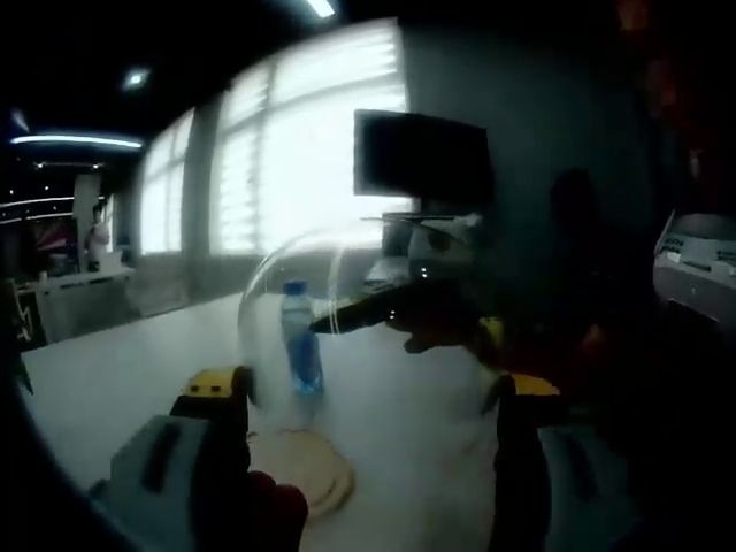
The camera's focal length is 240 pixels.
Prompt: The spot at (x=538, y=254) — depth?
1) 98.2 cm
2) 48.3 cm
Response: 1

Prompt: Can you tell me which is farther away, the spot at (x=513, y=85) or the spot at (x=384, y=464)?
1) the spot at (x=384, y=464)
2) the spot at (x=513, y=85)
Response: 2

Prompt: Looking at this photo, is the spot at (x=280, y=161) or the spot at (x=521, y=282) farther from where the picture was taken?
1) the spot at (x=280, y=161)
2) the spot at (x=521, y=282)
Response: 1

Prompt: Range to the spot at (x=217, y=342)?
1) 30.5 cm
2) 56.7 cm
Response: 2

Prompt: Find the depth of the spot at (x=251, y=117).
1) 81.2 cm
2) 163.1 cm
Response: 2

